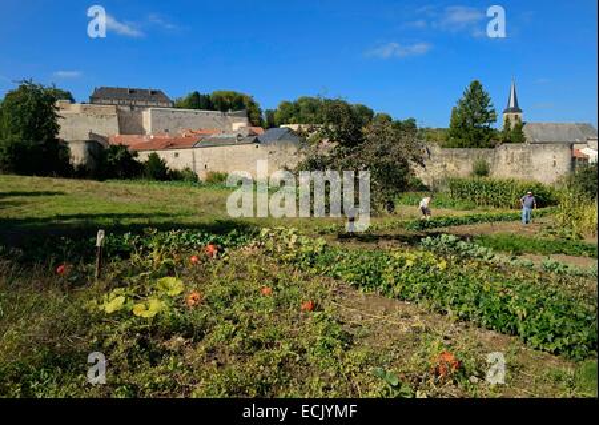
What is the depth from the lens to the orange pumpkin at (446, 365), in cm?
463.7
